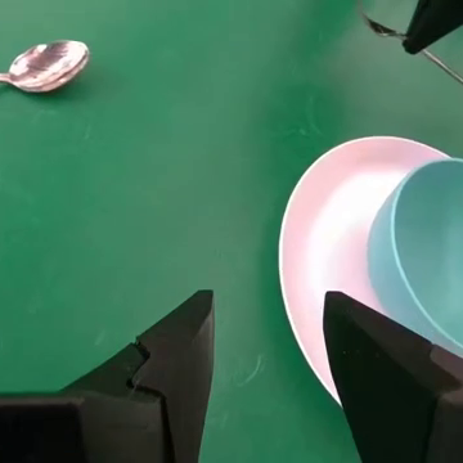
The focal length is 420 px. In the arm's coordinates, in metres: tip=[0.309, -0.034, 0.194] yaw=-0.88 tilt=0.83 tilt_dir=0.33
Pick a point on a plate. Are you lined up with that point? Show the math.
Plate: pixel (333, 257)
Going straight down, the gripper lands at: (142, 375)
Error right in the picture: about 0.150 m
Error up in the picture: about 0.098 m
Picture right, in the arm's axes = (cos(yaw), sin(yaw)) = (cos(-0.88), sin(-0.88)) = (0.637, -0.771)
Picture up, in the arm's axes = (-sin(yaw), cos(yaw)) = (0.771, 0.637)
Move = error right * picture right + error up * picture up = 0.150 * (0.637, -0.771) + 0.098 * (0.771, 0.637) = (0.171, -0.053) m
Target = tip + move = (0.309, -0.034) + (0.171, -0.053) = (0.480, -0.087) m
Length of the move = sqrt(0.171^2 + (-0.053)^2) = 0.179 m
Lined up (within 0.02 m)? 0.179 >= 0.02, so no
